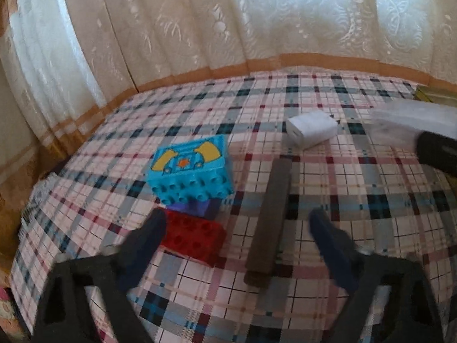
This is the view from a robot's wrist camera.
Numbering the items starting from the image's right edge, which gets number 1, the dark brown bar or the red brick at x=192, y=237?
the dark brown bar
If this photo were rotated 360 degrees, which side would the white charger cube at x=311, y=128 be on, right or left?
right
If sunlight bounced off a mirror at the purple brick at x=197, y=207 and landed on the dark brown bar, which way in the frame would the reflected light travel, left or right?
right
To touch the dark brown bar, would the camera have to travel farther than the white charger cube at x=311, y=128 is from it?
no
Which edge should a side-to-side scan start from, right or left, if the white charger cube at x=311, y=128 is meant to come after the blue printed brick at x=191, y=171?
left
